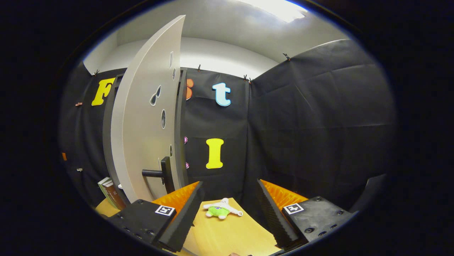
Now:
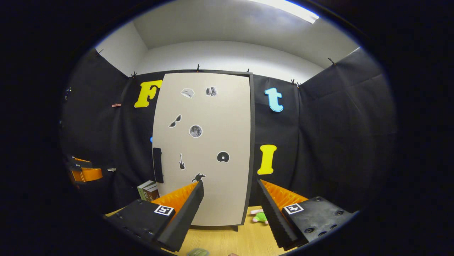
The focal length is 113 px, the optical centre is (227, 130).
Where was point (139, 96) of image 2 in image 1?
[96, 94]
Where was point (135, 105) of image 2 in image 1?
[92, 103]
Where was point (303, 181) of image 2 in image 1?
[256, 174]
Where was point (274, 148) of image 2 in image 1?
[221, 141]
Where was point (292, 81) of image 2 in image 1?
[244, 76]
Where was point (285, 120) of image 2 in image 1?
[233, 114]
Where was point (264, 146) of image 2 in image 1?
[210, 140]
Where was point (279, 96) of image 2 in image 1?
[228, 90]
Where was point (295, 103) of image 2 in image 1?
[245, 98]
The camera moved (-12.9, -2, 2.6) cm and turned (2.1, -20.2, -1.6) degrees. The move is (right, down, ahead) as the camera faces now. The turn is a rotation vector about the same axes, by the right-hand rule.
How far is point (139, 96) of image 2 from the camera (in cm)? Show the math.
In image 1: (96, 94)
Lens distortion: too large to triangulate
Depth by eye: about 65.3 cm
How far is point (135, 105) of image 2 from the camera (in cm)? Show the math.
In image 1: (92, 103)
Lens distortion: too large to triangulate
Depth by eye: about 64.5 cm
